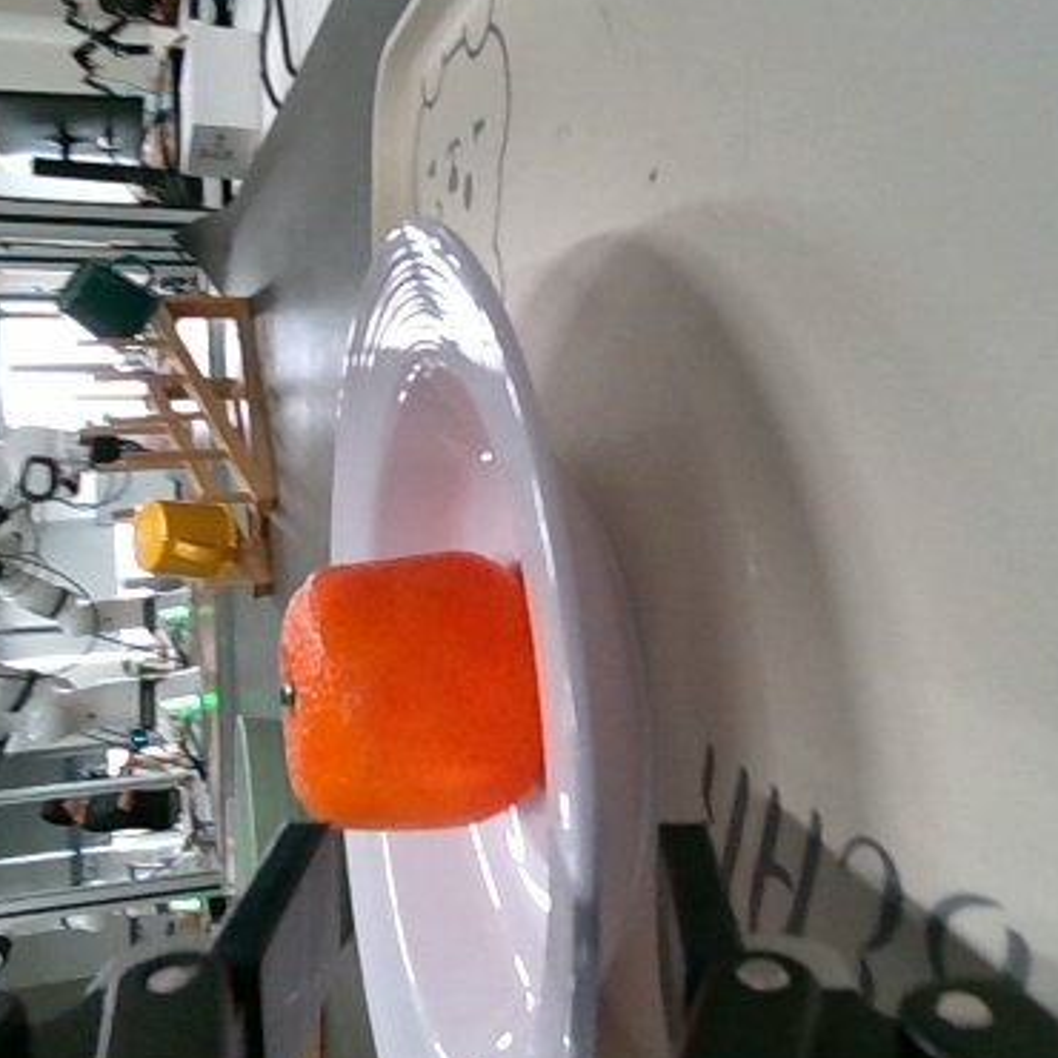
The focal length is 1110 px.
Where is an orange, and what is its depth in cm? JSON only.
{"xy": [410, 704], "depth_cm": 23.1}
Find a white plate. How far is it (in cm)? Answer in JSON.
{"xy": [481, 933], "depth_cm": 27.4}
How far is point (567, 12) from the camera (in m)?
0.24
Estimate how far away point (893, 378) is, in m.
0.14
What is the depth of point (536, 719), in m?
0.24
